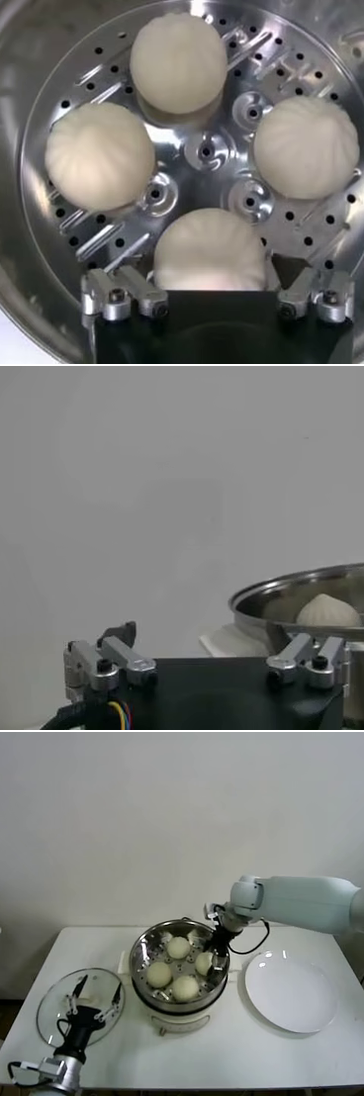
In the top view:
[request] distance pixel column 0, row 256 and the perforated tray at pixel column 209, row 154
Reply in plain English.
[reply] That's roughly 154 mm.
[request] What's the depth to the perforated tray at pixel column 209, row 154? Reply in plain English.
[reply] Approximately 253 mm.
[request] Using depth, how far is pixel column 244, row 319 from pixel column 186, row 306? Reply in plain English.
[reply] It comes to 27 mm.
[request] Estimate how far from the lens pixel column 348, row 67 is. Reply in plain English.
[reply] About 254 mm from the camera.
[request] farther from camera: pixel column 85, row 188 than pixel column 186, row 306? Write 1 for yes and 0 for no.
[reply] 1
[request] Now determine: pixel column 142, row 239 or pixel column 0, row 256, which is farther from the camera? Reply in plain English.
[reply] Pixel column 142, row 239 is more distant.
